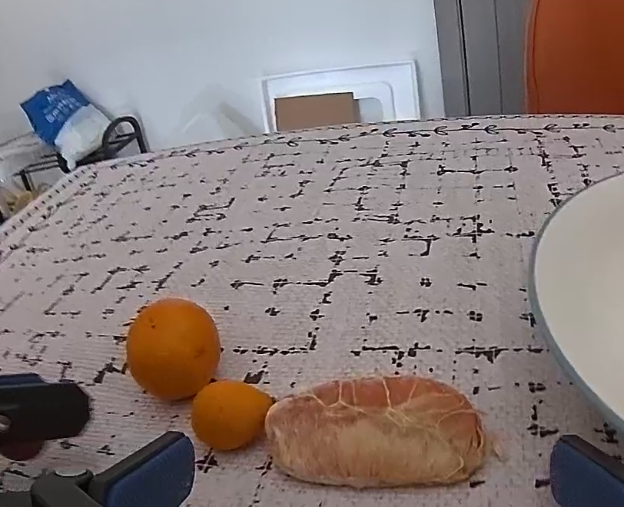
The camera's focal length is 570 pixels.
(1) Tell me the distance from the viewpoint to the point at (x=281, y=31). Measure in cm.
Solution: 162.7cm.
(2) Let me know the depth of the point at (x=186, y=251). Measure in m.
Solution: 0.322m.
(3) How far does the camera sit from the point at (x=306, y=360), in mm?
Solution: 222mm.
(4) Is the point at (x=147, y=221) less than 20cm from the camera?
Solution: No.
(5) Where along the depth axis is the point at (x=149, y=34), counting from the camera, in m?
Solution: 1.721m.
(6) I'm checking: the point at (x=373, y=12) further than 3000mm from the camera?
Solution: No.
